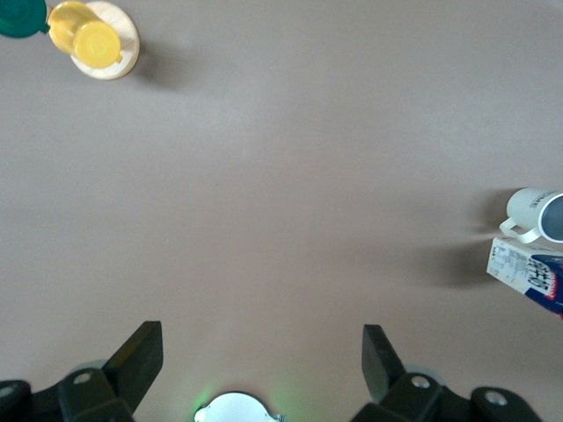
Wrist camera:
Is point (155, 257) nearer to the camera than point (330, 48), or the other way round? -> Point (330, 48).
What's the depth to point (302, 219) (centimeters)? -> Roughly 66.5 cm.
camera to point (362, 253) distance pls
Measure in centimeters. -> Roughly 67.2 cm.
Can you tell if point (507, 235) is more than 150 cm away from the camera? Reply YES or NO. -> NO.
